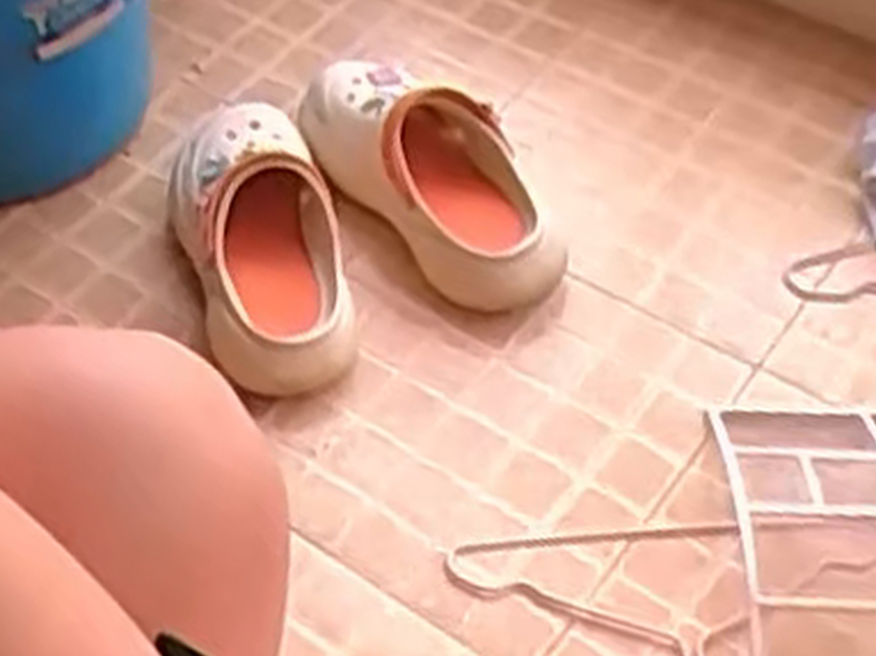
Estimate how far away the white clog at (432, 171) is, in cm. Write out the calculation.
Edges: (330, 64), (551, 293)
Real size ~ 24.3 cm
Size in the image = sqrt((551 - 330)**2 + (293 - 64)**2) = 318 px
Focal length ~ 1510 px
Depth = focal length * real size / size in the image = 1510 * 24.3 / 318 = 115.4 cm
